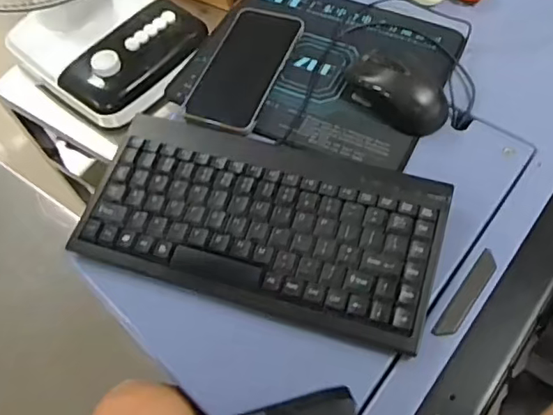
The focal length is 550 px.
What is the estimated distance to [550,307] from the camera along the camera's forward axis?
430 millimetres

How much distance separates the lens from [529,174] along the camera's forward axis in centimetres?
48.9

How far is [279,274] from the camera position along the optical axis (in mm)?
430

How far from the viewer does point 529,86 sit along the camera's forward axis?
55.0 centimetres

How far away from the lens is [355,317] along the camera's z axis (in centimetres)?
40.7

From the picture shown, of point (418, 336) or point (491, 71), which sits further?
point (491, 71)

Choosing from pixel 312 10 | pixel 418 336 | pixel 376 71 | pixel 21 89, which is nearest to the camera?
pixel 418 336

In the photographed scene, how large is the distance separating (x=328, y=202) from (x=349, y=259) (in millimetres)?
53

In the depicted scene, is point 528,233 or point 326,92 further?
point 326,92

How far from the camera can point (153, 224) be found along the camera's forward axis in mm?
463

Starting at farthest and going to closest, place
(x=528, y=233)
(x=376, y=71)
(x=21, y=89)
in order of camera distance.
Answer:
(x=21, y=89), (x=376, y=71), (x=528, y=233)

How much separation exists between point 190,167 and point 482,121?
10.98 inches

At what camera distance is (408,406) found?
39.5 cm

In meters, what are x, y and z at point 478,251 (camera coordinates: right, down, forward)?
(0.166, 0.036, 0.454)

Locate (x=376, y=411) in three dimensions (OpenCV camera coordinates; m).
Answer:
(0.071, 0.146, 0.393)

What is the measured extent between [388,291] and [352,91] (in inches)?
8.75

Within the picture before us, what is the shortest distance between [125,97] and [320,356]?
2.113 feet

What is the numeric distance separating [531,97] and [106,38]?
0.69 meters

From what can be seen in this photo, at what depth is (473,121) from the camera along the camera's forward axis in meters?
0.52

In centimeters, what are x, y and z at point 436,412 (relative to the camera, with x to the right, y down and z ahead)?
(11.3, 14.5, 39.1)

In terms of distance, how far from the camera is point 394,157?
502mm

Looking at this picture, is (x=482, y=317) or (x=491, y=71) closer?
(x=482, y=317)

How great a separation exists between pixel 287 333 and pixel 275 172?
137 mm
